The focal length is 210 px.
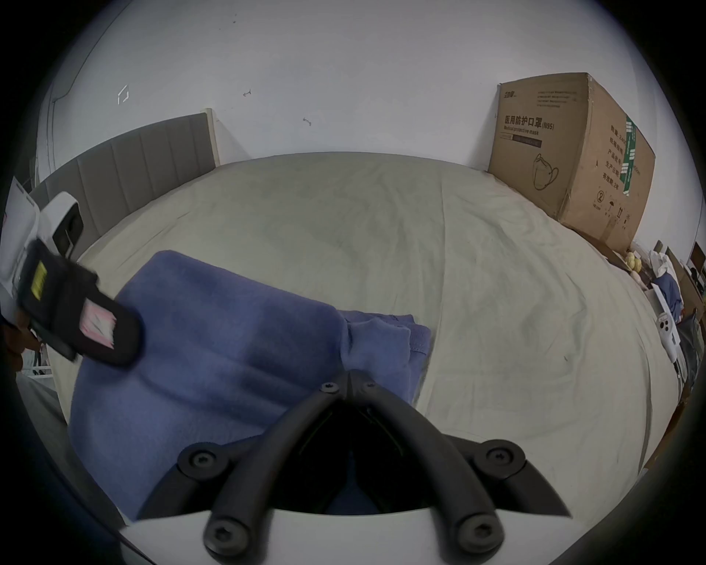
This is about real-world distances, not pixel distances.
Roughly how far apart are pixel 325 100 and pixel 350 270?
1.012 m

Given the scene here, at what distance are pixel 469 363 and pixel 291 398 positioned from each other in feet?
0.391

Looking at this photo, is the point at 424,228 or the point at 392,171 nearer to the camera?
the point at 424,228

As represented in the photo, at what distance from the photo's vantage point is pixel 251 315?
0.428ft

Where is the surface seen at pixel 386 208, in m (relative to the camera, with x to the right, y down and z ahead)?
(0.052, -0.116, 0.309)

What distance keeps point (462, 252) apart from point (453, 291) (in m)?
0.074

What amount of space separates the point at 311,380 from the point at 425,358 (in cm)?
7.4

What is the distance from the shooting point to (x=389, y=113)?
746 mm

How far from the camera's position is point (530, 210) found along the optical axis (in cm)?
39.8

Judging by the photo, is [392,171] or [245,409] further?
[392,171]

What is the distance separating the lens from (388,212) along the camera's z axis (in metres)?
0.297

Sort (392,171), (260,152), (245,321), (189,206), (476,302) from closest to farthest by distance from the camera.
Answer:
1. (245,321)
2. (476,302)
3. (189,206)
4. (392,171)
5. (260,152)

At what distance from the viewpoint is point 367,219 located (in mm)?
278

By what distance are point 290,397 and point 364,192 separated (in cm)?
35.4

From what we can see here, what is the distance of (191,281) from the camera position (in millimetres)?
133

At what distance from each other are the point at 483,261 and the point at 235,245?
11.81 inches

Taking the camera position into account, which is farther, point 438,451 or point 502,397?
point 502,397

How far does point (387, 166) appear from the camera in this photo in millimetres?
575

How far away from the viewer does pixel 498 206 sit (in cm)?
37.2

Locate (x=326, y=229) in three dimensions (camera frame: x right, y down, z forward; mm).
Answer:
(-33, -67, 254)

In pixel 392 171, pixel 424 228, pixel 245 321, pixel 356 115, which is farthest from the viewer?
pixel 356 115

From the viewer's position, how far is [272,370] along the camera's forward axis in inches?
4.57

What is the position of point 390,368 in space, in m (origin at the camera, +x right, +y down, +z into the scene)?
(0.021, 0.049, 0.112)
